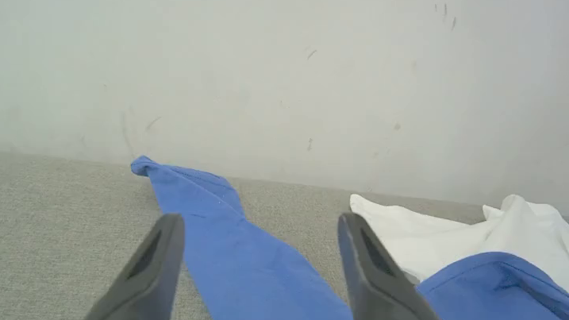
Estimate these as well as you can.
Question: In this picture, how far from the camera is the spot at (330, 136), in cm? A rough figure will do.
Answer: 58

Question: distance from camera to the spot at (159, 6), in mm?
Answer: 461

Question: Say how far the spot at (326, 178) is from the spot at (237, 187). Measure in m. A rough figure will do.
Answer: 0.25

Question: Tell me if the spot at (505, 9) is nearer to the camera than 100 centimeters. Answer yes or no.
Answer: yes

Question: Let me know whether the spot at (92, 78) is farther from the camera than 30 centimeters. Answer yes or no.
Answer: yes

